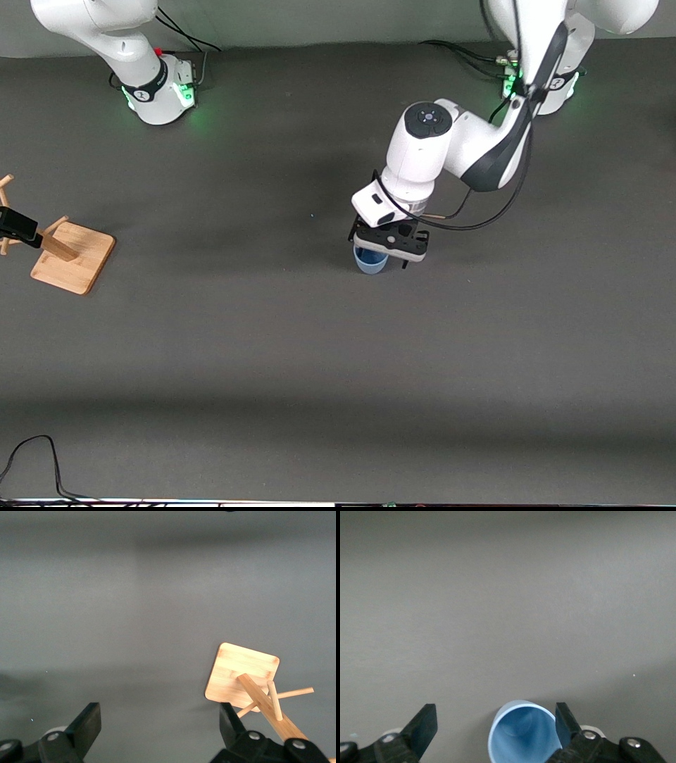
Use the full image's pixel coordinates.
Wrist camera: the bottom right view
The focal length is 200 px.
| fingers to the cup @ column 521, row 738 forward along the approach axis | 5.1 inches |
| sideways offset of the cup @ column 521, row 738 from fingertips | right by 1.1 inches |
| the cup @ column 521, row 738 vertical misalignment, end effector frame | down by 3.8 inches |
